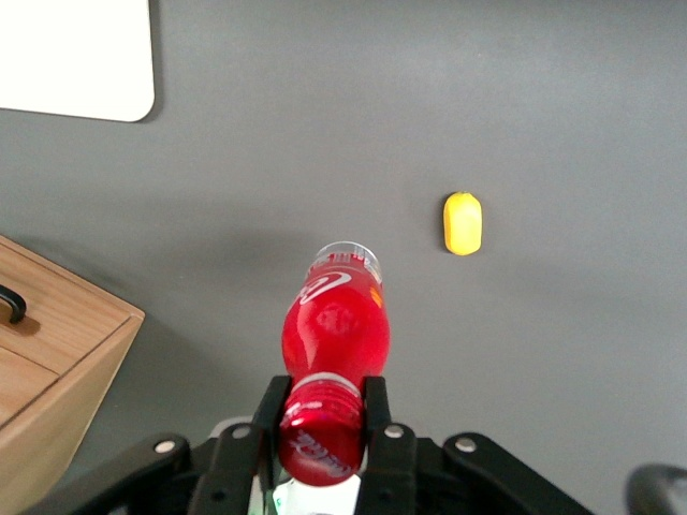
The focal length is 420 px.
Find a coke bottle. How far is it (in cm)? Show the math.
Location: (335, 337)
Opposite edges: (285, 362), (383, 365)
Size in the image = sqrt((383 - 285)**2 + (365 - 362)**2) = 98 px
True size ~ 4.1 cm
Depth = focal length * true size / size in the image = 420 * 4.1 / 98 = 17.6 cm
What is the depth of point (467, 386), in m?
0.649
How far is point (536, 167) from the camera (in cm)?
52.6
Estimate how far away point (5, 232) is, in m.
0.575
